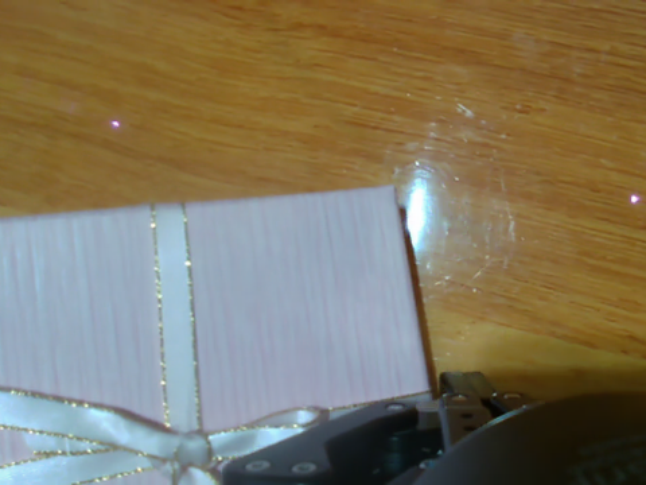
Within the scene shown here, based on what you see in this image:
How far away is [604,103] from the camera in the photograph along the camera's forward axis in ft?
0.736

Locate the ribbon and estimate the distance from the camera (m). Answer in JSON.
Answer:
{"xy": [123, 429], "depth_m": 0.191}

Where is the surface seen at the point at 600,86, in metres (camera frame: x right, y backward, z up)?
(0.105, -0.225, 0.059)

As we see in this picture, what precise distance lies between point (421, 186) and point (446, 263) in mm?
31

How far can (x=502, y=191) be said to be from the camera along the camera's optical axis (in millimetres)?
229

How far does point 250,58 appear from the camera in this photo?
0.257 meters

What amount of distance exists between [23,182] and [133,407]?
134 mm

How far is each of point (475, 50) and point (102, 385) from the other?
0.591 ft

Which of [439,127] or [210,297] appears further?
[439,127]

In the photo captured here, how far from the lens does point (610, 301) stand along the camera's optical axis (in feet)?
0.713

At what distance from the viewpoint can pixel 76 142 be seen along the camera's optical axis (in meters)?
0.272

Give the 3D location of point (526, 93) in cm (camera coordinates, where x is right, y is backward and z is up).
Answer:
(7.8, -23.1, 5.7)

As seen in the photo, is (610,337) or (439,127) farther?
(439,127)

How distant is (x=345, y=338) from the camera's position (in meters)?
0.198

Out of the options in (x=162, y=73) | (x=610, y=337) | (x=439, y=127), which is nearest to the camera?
(x=610, y=337)

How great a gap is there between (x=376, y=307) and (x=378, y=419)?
0.076 m

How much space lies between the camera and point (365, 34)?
0.810 ft

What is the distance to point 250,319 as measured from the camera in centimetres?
19.8
